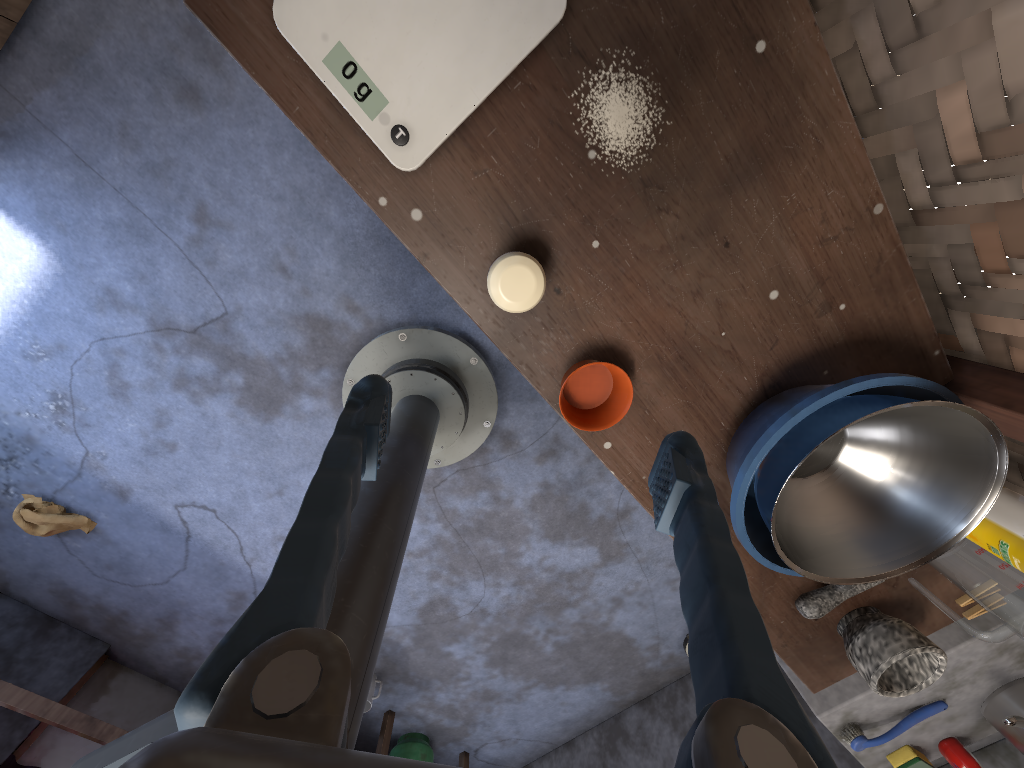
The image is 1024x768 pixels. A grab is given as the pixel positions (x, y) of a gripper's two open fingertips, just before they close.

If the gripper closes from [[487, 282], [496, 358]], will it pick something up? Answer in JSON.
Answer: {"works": false, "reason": "finger_hits_object"}

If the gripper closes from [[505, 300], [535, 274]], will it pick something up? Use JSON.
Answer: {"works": false, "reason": "too_narrow"}

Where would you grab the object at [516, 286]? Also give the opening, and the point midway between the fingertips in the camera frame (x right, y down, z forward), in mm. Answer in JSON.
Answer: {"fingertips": [[485, 304], [544, 256]], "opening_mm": 82, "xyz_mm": [2, -114, 403]}

